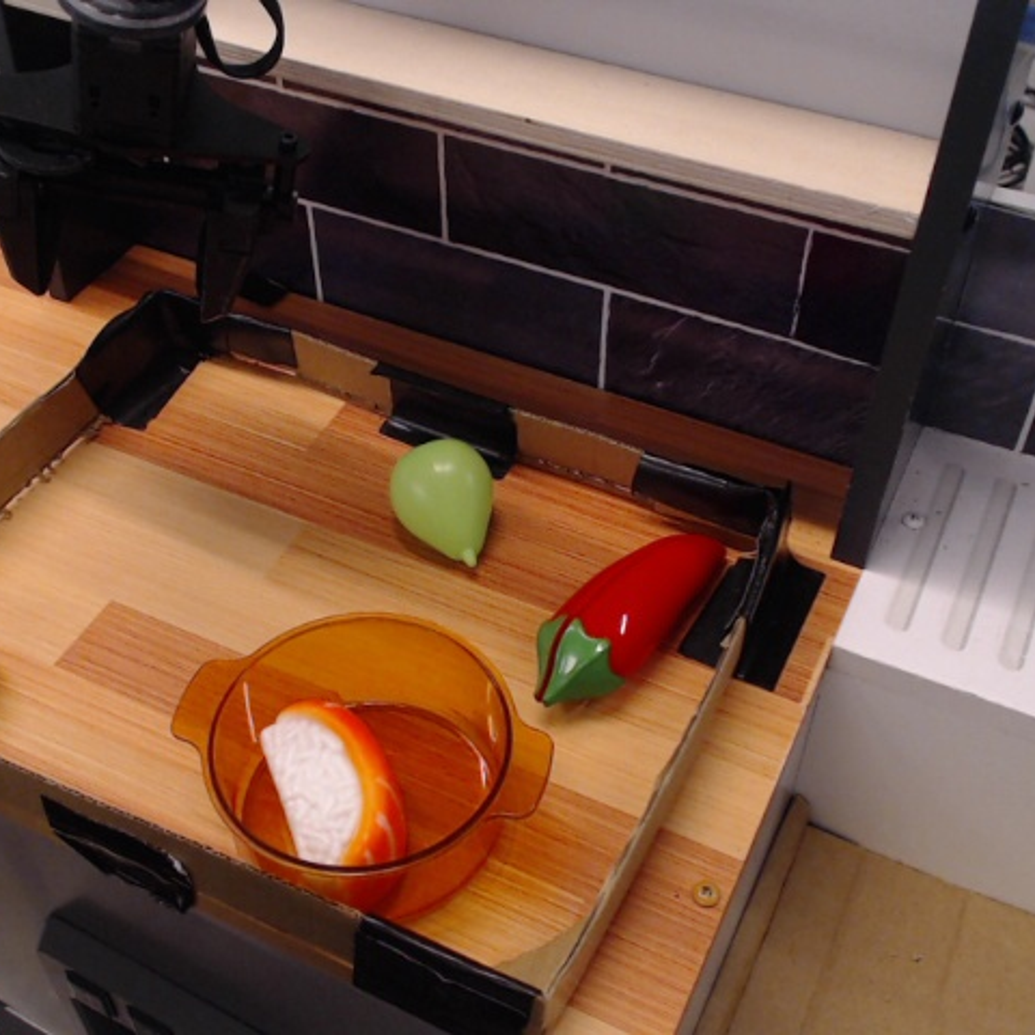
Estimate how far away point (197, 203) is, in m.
0.402
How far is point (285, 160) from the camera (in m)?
0.387
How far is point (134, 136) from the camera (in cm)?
37.4
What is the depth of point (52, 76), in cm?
38.7
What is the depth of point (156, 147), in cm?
37.7
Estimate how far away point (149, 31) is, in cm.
33.9
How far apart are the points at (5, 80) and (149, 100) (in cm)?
5.1
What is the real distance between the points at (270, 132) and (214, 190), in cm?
2.5
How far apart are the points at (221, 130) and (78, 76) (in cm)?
4.5
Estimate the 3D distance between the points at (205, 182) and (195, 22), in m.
0.060
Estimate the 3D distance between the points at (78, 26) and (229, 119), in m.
0.056
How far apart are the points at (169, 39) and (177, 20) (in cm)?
0.9
